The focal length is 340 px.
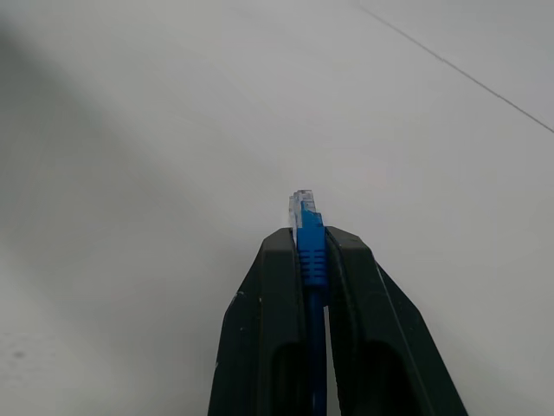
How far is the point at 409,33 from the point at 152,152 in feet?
0.557

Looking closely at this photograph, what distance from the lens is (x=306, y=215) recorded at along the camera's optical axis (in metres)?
0.091

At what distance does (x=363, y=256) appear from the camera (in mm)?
74

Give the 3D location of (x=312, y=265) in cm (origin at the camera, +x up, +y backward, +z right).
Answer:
(-1.4, -8.3, 1.0)

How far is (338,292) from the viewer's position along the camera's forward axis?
0.239ft

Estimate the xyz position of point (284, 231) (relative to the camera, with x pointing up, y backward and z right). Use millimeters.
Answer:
(-6, -89, 3)

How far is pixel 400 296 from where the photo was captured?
0.067 metres

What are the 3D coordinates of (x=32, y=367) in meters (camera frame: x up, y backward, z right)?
(-0.043, -0.091, -0.064)

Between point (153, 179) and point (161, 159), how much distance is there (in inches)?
0.41

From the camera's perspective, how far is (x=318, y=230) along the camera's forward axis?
87 millimetres

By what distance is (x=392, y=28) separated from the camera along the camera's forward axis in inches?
8.10

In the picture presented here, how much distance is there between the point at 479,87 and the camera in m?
0.186

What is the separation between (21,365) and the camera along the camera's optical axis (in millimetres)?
91

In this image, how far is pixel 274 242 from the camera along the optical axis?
0.081m
